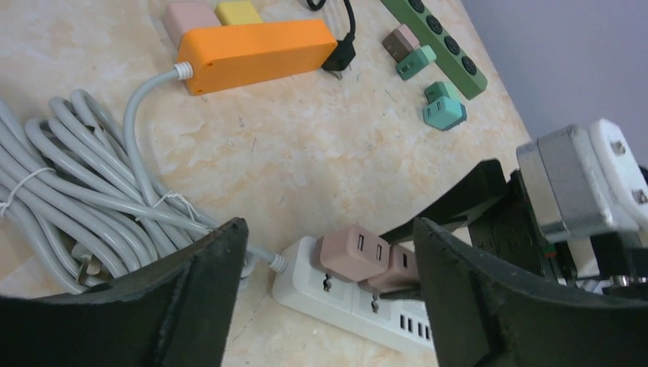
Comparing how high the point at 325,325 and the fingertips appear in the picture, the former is lower.
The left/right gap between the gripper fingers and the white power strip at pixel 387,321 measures 5 centimeters right.
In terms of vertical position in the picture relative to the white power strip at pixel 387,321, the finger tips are further up.
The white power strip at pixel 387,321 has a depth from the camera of 28 centimeters.
